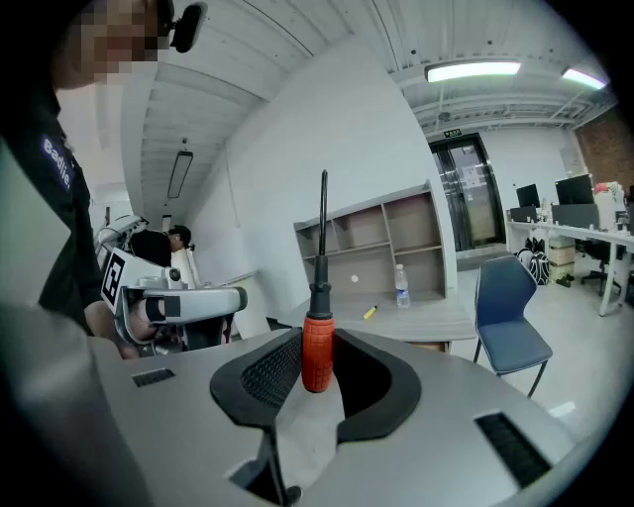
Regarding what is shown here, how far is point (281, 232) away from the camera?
1.253 metres

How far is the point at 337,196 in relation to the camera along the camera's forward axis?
3.042ft

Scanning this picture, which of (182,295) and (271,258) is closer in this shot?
(182,295)

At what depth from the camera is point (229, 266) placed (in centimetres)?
195.9

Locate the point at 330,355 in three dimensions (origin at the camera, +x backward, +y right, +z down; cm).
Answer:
(-9.6, 1.0, 7.5)

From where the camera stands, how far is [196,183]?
2064 mm

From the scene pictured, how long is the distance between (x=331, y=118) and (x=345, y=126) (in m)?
0.136

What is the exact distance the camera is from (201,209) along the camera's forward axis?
2.241m

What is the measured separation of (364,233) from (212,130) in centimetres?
208.2

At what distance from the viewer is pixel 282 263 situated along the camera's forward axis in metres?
1.331

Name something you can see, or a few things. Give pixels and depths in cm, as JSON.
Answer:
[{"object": "red handle", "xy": [318, 352], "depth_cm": 9.4}, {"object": "long black shaft", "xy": [322, 228], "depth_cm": 11.1}]

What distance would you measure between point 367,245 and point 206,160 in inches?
97.75

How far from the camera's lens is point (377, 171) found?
761mm

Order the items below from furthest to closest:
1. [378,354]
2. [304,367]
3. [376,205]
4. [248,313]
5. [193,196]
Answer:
[193,196] → [248,313] → [376,205] → [304,367] → [378,354]

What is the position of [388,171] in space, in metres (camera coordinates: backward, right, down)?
(-0.729, 0.402, -0.460)

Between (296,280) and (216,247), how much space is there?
1673 mm

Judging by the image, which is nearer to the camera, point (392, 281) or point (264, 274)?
point (392, 281)

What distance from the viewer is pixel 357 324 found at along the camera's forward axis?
649 millimetres
